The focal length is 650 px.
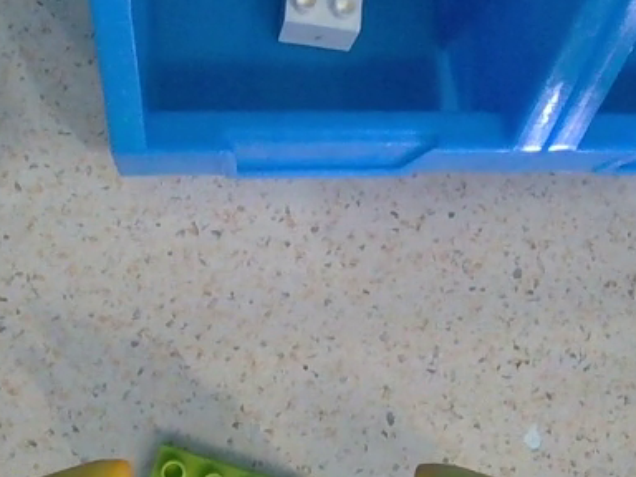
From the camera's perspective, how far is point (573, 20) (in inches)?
7.91

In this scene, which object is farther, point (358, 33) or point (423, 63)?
point (423, 63)

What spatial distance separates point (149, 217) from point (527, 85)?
151 millimetres

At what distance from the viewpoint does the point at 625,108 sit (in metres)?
0.311

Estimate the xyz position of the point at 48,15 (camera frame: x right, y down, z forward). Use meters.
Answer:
(-0.114, -0.095, 0.267)

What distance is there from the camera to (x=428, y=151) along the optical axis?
23.4cm

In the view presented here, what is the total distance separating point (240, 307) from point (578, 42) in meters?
0.154

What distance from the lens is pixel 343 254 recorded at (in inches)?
10.90

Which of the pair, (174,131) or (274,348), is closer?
(174,131)

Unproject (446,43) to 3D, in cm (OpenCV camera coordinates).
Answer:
(5.6, -8.5, 29.0)

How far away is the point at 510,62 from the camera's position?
236 mm

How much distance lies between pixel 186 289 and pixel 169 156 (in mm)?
66

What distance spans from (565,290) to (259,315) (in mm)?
137

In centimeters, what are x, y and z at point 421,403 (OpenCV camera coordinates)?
(4.3, 6.9, 27.3)

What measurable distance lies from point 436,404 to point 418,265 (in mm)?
59

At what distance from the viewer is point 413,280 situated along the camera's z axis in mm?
281

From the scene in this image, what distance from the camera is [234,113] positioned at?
0.219 m

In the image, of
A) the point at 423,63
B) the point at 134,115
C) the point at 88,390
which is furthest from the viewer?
the point at 423,63

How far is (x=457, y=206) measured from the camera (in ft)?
0.953

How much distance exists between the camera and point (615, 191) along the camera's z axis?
1.008 ft

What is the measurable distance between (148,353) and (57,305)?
41 mm

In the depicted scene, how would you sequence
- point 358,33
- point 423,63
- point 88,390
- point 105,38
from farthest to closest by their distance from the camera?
point 423,63
point 358,33
point 88,390
point 105,38

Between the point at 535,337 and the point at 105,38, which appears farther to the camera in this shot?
the point at 535,337
